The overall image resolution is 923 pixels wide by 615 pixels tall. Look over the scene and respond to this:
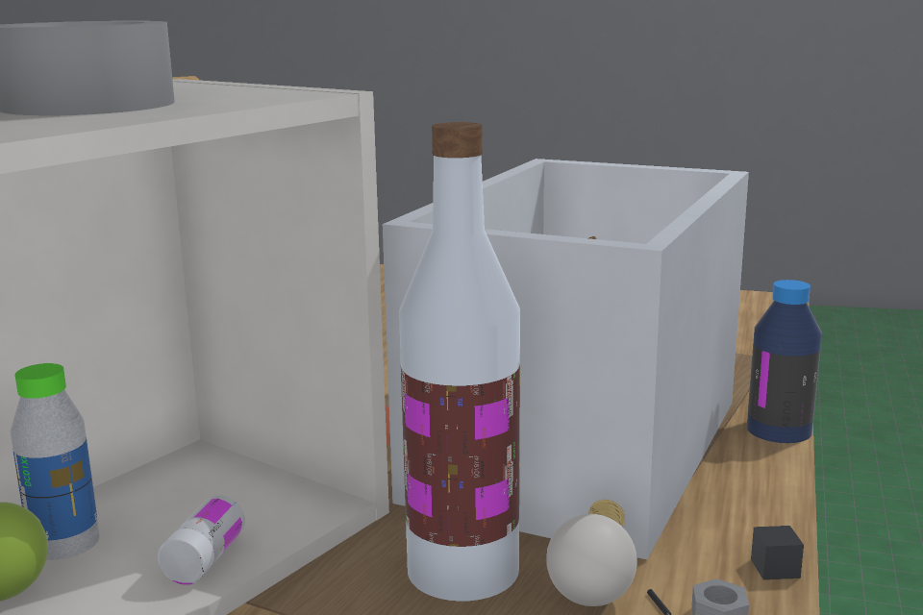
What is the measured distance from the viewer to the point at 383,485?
76.3cm

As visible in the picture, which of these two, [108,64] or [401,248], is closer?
[108,64]

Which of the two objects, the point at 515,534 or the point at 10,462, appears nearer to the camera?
the point at 515,534

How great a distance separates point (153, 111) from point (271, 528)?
0.31m

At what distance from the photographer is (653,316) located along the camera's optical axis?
65.6cm

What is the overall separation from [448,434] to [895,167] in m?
2.93

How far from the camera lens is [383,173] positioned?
11.478 feet

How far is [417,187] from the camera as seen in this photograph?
349.0cm

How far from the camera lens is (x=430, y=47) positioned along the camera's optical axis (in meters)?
3.34

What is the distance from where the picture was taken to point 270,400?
0.80 m

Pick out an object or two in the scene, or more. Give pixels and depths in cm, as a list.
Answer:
- battery (201, 540): 65.7 cm

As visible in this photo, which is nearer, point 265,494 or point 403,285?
point 403,285

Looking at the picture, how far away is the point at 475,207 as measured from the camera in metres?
0.61

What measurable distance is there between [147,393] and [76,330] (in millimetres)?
88

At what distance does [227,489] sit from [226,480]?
1.5 cm

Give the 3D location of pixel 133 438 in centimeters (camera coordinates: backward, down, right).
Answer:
(-81.4, 10.4, -26.1)

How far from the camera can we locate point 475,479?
638mm

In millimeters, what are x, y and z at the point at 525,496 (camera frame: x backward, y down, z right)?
(-736, 136, 46)
